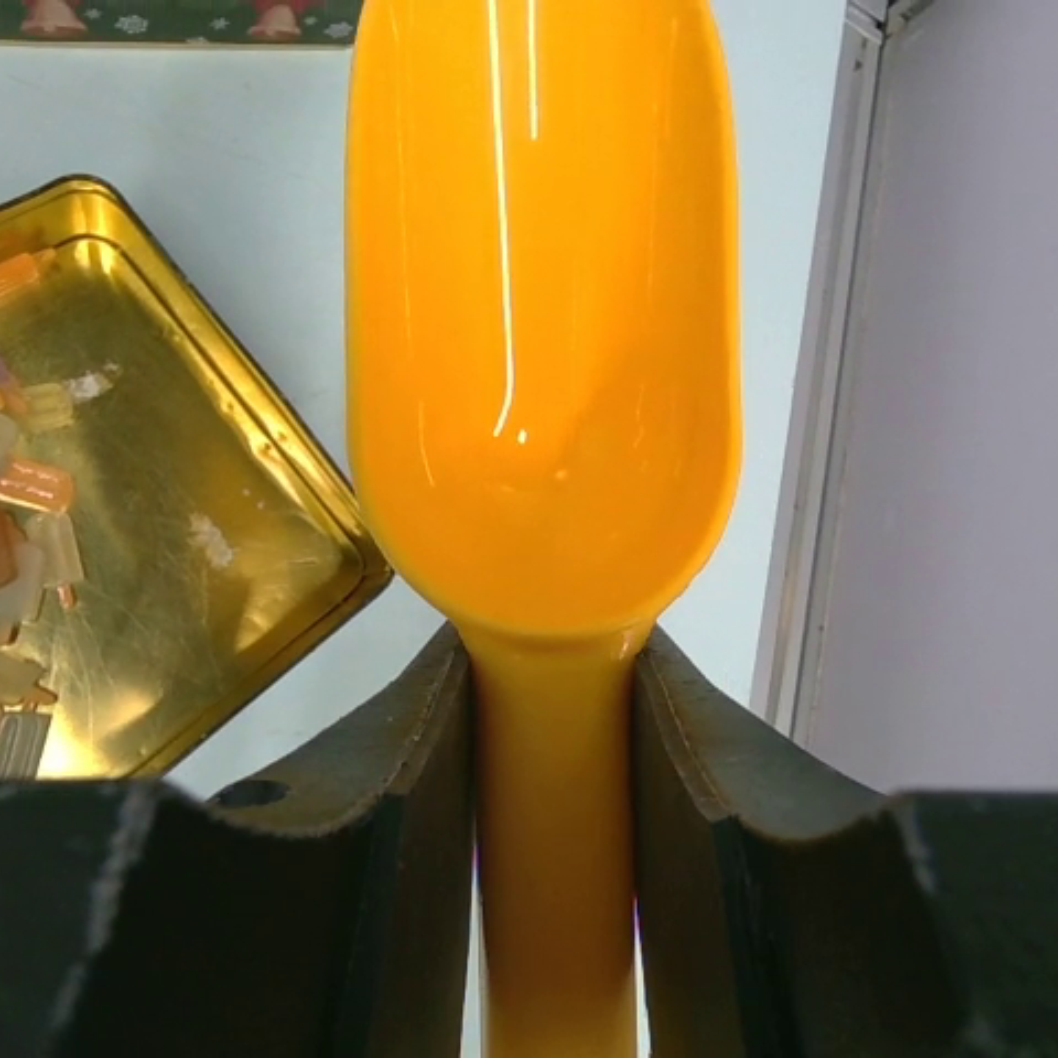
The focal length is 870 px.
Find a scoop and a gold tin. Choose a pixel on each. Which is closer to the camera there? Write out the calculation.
Scoop: at (543, 164), depth ≈ 11.8 cm
Gold tin: at (230, 552), depth ≈ 33.3 cm
Depths: 11.8 < 33.3
Closer to the camera: scoop
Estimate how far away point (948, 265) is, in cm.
50.2
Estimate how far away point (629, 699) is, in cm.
11.8
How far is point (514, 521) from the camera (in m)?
0.117
